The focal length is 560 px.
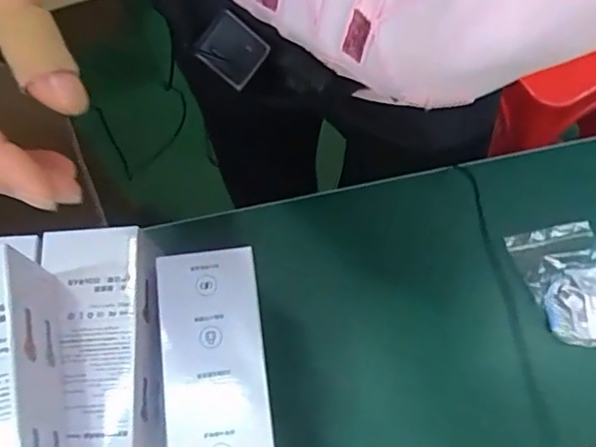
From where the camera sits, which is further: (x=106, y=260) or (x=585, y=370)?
(x=585, y=370)

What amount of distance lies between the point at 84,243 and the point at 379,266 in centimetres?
29.9

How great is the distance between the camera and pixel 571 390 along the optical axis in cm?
50.4

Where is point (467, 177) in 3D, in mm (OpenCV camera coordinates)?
(174, -46, 576)

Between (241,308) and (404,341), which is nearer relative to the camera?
(241,308)

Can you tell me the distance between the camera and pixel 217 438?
0.361 m

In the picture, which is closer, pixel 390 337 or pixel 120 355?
pixel 120 355

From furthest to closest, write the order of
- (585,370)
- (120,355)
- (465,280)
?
(465,280)
(585,370)
(120,355)

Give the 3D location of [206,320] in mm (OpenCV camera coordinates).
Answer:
(-64, 69, 392)

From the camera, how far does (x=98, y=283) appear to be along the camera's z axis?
1.308 ft

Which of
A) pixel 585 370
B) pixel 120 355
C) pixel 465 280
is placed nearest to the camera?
pixel 120 355

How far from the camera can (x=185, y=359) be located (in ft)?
1.251

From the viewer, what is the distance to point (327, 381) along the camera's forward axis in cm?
53.7

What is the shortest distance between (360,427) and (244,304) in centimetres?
20.5

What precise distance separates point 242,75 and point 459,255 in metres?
0.284

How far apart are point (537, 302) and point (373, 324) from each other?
0.522 feet

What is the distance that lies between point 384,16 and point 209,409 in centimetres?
26.4

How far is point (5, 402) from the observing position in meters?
0.306

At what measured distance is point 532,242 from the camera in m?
0.559

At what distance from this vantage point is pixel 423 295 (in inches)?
22.61

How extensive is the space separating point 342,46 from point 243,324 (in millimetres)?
202

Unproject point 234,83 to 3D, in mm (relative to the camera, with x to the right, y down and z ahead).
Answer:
(-52, -114, 470)

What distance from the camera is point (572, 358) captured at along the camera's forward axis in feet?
1.693
